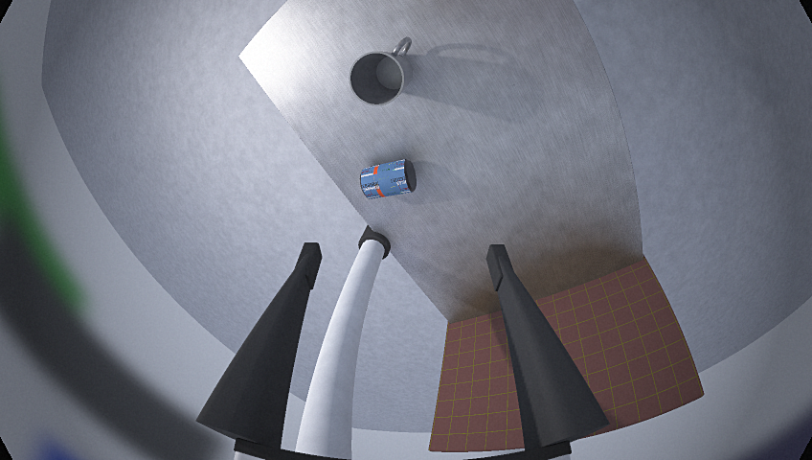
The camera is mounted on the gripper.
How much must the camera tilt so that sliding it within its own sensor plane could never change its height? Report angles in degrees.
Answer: 38°
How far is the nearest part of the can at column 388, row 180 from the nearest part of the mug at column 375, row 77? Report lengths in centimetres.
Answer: 14.2 centimetres
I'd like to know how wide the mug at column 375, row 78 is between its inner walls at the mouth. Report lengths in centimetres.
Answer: 8.8 centimetres
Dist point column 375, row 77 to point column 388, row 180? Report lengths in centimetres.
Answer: 22.0 centimetres
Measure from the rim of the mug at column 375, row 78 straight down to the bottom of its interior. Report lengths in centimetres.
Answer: 12.5 centimetres
